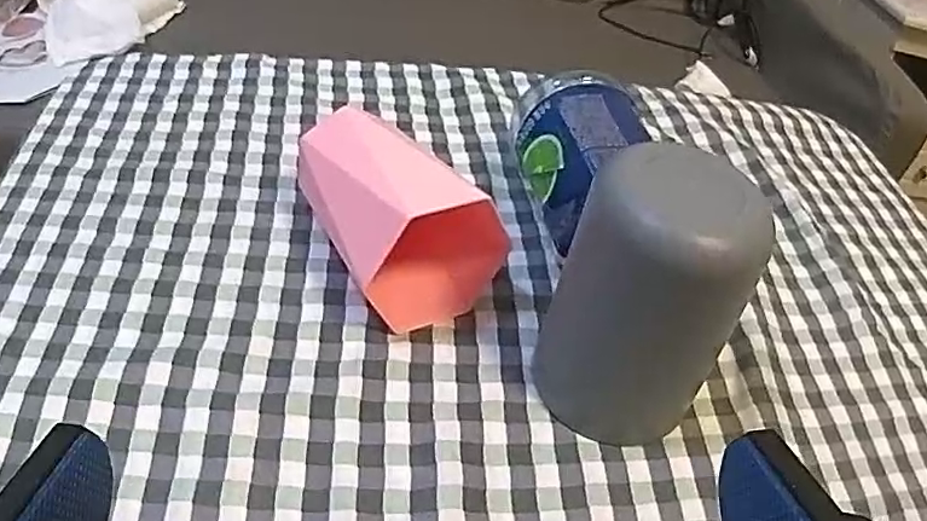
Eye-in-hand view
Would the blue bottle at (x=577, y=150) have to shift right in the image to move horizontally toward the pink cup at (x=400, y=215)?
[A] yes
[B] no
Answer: [B] no
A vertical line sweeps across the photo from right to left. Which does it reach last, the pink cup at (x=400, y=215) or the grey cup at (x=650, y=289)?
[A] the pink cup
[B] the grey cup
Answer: [A] the pink cup
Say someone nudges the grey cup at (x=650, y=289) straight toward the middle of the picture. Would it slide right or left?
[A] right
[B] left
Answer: [B] left
